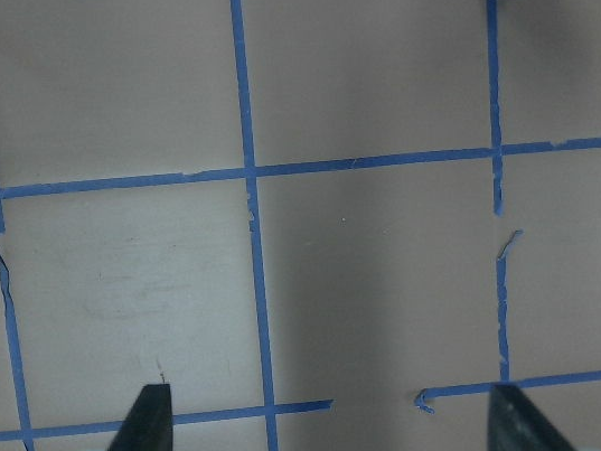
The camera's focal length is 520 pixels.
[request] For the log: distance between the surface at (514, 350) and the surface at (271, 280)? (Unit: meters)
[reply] 0.259 m.
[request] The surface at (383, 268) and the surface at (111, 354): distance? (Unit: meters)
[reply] 0.281 m.
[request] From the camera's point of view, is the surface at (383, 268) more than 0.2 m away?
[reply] Yes.
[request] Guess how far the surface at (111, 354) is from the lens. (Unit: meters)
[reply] 0.509 m.
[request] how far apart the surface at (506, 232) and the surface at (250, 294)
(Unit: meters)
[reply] 0.262 m.
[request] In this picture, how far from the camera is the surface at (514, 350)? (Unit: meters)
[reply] 0.538 m.
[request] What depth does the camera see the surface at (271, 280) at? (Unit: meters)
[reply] 0.511 m.
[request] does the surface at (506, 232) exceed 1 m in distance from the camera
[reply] No.
